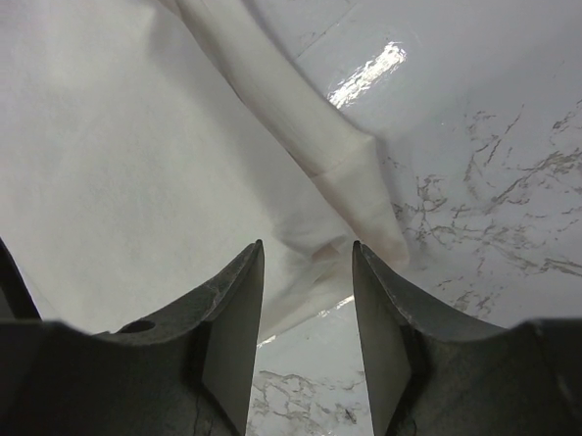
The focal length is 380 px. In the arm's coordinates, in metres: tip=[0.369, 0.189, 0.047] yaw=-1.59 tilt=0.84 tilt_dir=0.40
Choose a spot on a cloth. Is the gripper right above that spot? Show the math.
Cloth: pixel (142, 175)
Where the gripper would land: (324, 247)
Error right in the picture ≈ -0.090 m
Error up in the picture ≈ 0.031 m
Picture right, in the arm's axes = (cos(yaw), sin(yaw)) = (cos(-1.59), sin(-1.59)) = (-0.019, -1.000)
Picture up, in the arm's axes = (-sin(yaw), cos(yaw)) = (1.000, -0.019)
Move = error right · picture right + error up · picture up = -0.090 · (-0.019, -1.000) + 0.031 · (1.000, -0.019) = (0.033, 0.089) m
Goal = tip + move = (0.369, 0.189) + (0.033, 0.089) = (0.402, 0.278) m
Distance to move = √(0.033² + 0.089²) = 0.095 m
Lined up (within 0.02 m)? 0.095 ≥ 0.02, so no
